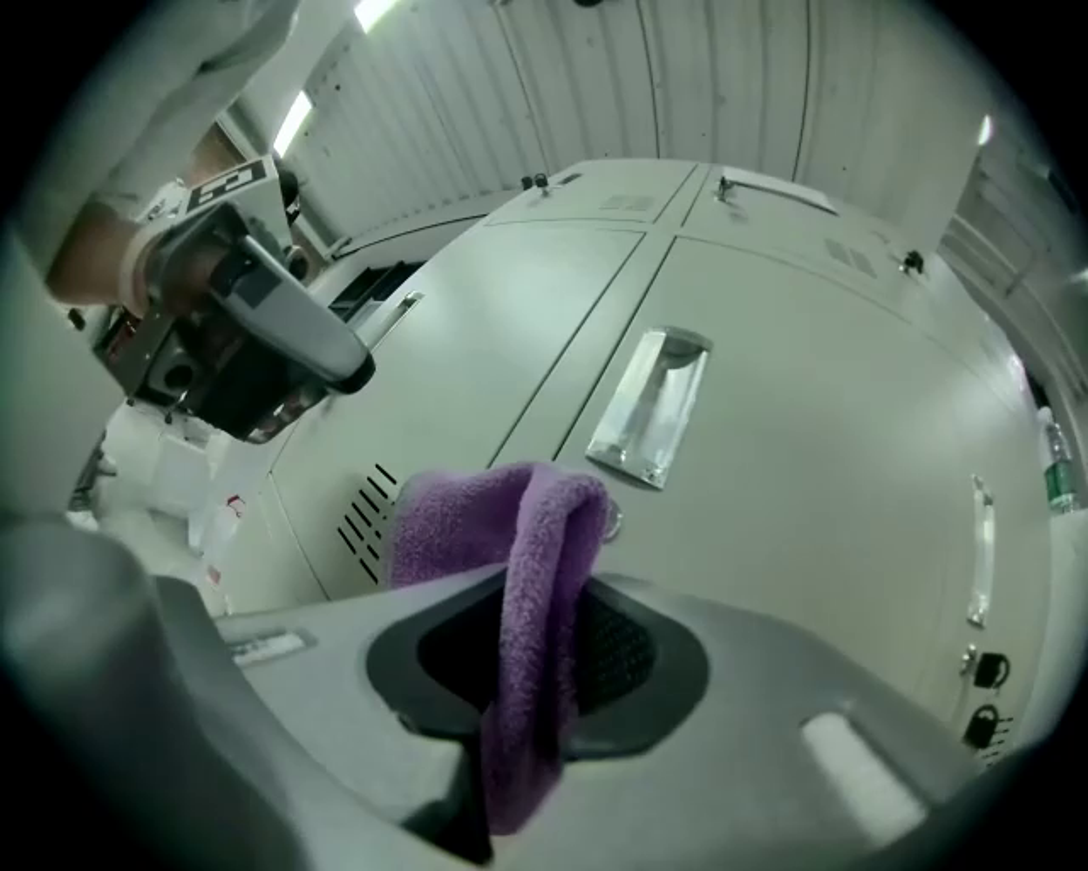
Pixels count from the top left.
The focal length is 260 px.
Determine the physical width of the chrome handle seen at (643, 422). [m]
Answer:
0.04 metres
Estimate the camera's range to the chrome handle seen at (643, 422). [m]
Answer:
0.13 metres
